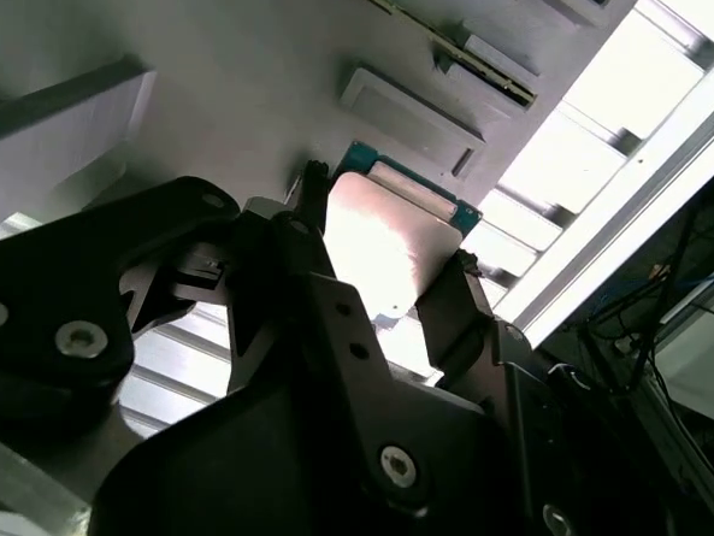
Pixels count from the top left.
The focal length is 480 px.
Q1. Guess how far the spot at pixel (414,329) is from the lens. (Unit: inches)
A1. ~10.1 inches

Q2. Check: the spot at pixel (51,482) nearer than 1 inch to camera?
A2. no

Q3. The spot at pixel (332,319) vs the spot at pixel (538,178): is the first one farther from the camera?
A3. no

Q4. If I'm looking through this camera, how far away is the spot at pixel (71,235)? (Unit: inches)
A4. ~3.1 inches

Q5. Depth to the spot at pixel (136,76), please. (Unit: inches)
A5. ~6.9 inches

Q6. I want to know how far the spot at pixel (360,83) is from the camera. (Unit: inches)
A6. ~6.8 inches

